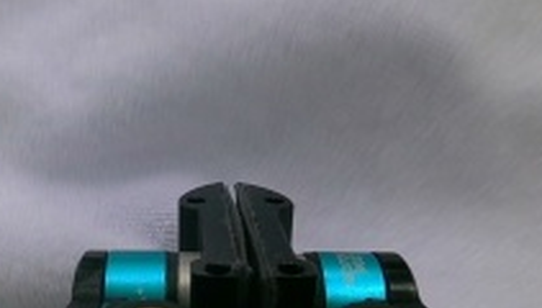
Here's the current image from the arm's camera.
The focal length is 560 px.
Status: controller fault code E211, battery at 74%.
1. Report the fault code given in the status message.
Fault code E211
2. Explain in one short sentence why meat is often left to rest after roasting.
Resting helps the meat keep its juices when it is cut.
3. Assess if pixel (x=186, y=29) is at a larger distance from the camera than pixel (x=122, y=206). True or false?
True
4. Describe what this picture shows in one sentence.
A black gripper with bright teal cylindrical parts is seen at the bottom edge in front of a soft, blurry grey surface that looks like fabric.
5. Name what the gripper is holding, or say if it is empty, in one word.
Nothing
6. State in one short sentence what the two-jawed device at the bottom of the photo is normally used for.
It is used to grasp and move objects.
